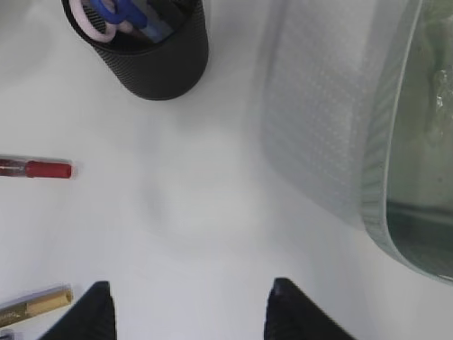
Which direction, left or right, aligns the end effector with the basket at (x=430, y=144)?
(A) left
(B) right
(B) right
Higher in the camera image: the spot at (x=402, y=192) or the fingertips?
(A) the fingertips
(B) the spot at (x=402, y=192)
(B) the spot at (x=402, y=192)
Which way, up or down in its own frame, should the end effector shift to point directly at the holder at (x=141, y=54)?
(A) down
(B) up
(B) up
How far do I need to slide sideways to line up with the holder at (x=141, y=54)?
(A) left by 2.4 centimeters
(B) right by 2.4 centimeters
(A) left by 2.4 centimeters
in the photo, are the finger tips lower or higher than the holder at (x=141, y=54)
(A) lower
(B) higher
(A) lower
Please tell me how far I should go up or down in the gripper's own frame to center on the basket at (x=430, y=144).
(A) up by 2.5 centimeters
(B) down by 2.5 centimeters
(B) down by 2.5 centimeters
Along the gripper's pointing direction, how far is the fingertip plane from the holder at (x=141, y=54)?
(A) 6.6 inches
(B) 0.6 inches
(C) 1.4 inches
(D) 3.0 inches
(A) 6.6 inches
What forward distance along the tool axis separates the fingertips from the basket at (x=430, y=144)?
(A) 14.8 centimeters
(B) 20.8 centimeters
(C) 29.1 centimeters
(B) 20.8 centimeters
